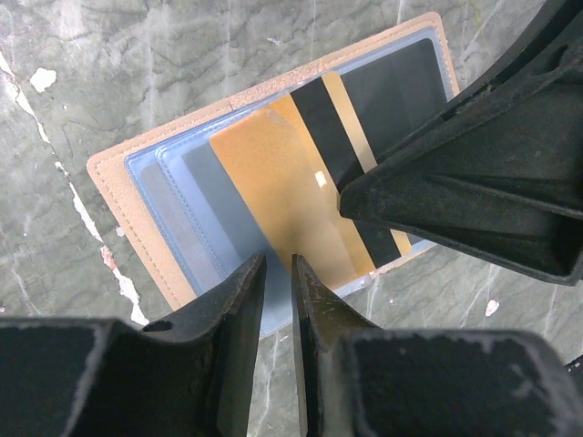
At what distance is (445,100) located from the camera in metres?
0.161

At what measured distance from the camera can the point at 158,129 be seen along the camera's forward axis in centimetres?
13.8

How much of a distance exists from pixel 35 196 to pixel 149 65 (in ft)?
0.213

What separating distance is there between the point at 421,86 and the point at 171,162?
0.112m

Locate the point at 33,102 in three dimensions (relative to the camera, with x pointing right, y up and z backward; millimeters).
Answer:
(-91, 42, -125)

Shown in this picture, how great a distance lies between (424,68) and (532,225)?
82mm

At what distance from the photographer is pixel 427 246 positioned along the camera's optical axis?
0.182 m

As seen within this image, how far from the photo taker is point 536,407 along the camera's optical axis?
0.101ft

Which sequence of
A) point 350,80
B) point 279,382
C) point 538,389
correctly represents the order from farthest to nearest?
point 279,382 > point 350,80 > point 538,389

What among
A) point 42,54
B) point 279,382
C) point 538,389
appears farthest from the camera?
point 279,382

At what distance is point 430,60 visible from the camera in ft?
0.515

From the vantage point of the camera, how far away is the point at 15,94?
0.123 metres

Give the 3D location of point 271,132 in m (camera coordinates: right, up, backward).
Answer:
(-0.008, 0.035, -0.143)

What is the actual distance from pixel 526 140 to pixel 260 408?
16.5cm

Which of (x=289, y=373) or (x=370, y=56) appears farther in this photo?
(x=289, y=373)

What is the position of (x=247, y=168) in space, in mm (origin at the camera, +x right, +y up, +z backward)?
(-18, 21, -144)

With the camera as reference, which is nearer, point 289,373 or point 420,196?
point 420,196

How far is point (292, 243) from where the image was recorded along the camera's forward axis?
0.514 ft

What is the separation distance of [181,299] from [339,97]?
0.108 m

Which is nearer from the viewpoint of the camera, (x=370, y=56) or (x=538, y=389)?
(x=538, y=389)

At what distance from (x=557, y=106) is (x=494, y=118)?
1.6 cm

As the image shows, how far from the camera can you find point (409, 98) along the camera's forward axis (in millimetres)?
156

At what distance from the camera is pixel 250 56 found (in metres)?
0.141
